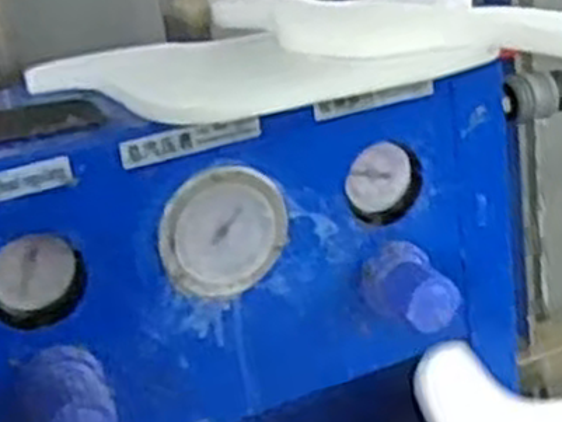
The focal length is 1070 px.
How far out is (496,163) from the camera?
52.1 cm

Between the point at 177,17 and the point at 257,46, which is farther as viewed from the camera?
the point at 177,17

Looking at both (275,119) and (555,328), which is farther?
(555,328)

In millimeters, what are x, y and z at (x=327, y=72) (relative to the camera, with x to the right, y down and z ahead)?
(21, -63, 483)

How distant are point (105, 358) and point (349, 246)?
0.398ft

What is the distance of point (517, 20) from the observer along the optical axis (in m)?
0.47

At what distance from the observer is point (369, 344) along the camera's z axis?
1.726ft

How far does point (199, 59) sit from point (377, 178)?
102mm

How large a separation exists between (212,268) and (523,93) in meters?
0.21

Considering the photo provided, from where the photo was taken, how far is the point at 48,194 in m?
0.44

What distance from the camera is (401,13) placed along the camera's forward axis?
1.610ft

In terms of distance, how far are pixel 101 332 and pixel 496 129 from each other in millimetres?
208

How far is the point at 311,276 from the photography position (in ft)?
1.64

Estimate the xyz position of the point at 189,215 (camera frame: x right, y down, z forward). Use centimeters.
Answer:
(-3.9, 0.2, 46.4)

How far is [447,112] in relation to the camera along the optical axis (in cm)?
50.2

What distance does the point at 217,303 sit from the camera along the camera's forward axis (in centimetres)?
48.3

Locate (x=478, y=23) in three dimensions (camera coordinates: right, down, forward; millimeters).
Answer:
(90, -85, 477)

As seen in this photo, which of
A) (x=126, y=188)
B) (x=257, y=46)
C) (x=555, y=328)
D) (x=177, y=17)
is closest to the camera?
(x=126, y=188)

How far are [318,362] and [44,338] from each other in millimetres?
132

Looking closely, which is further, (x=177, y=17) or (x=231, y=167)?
(x=177, y=17)

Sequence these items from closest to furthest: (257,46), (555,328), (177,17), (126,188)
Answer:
(126,188), (257,46), (177,17), (555,328)

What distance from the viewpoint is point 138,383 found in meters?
0.48

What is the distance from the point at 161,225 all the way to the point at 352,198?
101 mm
